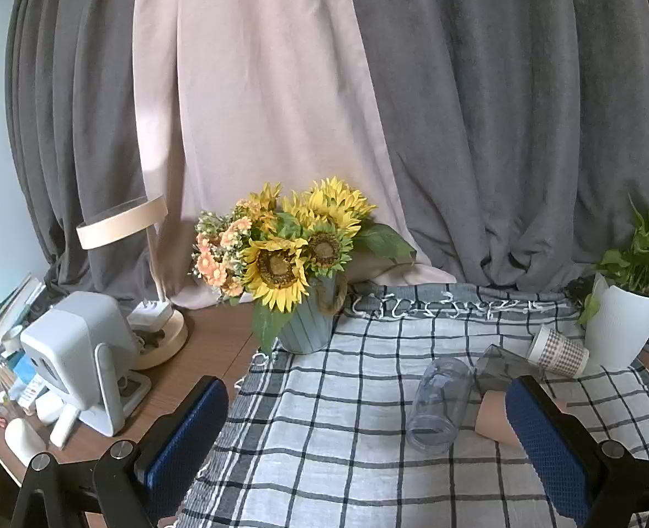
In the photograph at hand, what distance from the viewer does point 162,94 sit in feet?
1.87

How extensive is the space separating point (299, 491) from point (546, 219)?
545 mm

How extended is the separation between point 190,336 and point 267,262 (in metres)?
0.35

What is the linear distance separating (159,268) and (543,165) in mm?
793

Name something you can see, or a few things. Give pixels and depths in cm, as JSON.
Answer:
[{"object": "pink cup", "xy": [492, 418], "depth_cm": 34.0}, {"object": "wooden table", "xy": [216, 338], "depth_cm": 64.9}, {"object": "lamp", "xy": [171, 348], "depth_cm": 59.4}]

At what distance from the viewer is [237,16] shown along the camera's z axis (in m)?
0.47

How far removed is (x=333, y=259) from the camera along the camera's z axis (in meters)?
0.43

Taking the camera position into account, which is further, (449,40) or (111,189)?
(111,189)

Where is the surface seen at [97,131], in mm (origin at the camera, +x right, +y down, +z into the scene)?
(-550, -316, 632)

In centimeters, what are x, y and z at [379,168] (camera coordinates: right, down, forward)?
(10.0, -17.8, 61.1)

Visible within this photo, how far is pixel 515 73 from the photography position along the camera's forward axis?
43.7 centimetres

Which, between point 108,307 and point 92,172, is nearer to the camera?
point 108,307

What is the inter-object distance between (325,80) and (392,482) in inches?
22.84

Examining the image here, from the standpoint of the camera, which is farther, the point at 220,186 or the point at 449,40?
the point at 220,186

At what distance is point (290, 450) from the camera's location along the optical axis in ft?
1.27

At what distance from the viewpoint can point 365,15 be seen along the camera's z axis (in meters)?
0.48

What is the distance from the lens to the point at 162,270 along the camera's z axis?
74.5 centimetres

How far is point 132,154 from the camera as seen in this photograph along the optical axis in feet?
2.25
